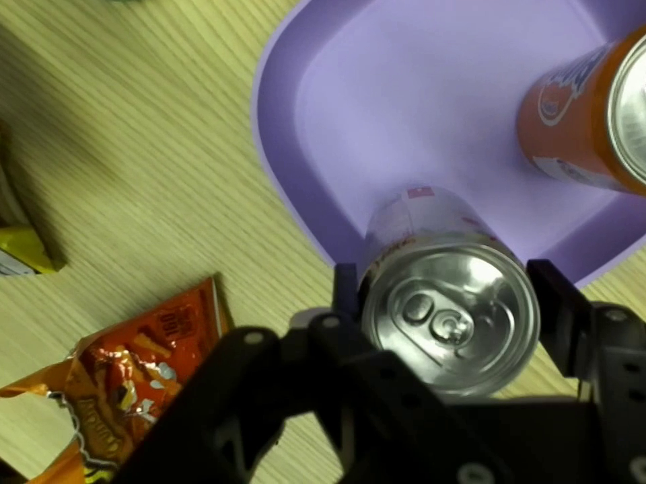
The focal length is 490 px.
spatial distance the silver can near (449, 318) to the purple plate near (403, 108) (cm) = 13.9
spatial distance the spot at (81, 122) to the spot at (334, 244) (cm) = 16.0
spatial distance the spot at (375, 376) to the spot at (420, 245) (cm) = 6.6
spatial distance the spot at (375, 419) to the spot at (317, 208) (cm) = 18.0
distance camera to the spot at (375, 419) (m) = 0.086
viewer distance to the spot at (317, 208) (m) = 0.259
